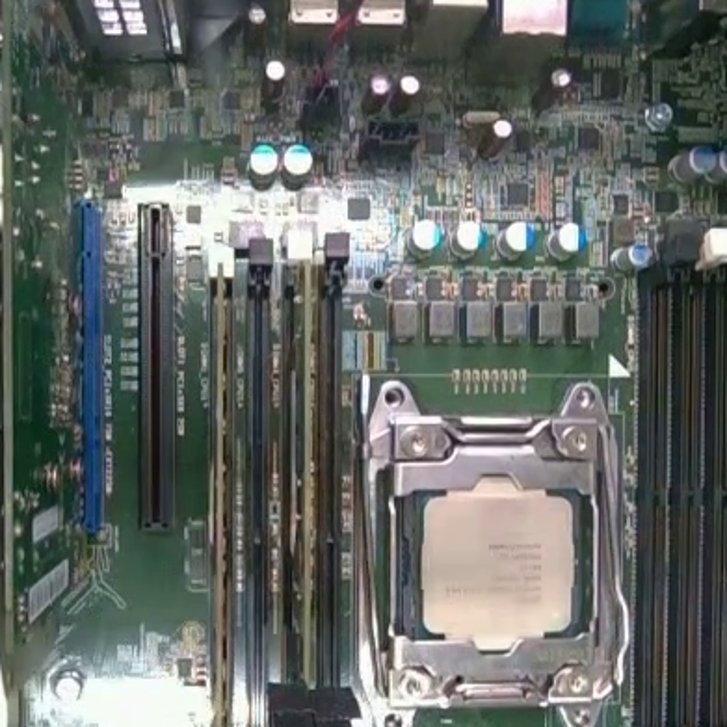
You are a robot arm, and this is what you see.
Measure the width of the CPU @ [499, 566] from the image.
~4.4 cm
